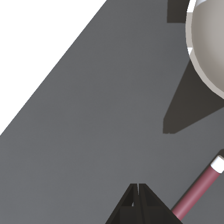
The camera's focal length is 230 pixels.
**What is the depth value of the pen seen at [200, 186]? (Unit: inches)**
5.9

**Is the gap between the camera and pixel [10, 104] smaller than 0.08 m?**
no

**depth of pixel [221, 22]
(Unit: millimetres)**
133

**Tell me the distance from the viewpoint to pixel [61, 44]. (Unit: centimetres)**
14.7

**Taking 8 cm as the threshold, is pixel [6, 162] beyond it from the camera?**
yes

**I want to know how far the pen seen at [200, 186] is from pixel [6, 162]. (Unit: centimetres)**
13.3

